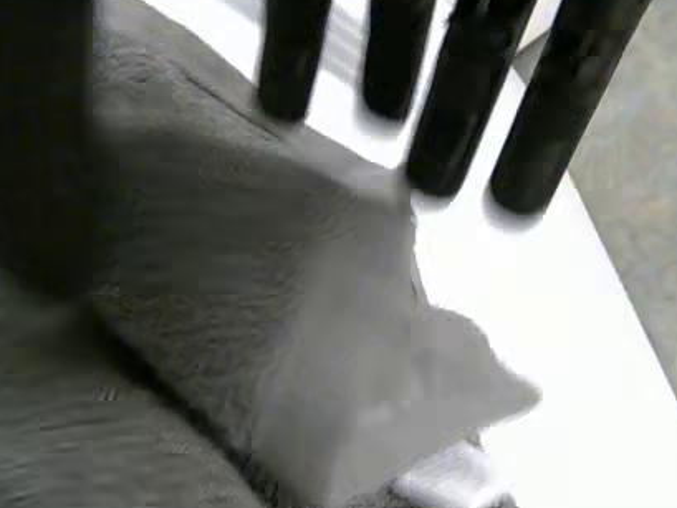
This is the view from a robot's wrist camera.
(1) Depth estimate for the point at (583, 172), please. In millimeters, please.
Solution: 743mm
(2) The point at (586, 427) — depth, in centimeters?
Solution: 43.0cm
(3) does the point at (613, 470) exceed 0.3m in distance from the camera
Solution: yes
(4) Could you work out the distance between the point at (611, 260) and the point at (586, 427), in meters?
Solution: 0.307m
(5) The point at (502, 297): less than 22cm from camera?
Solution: no
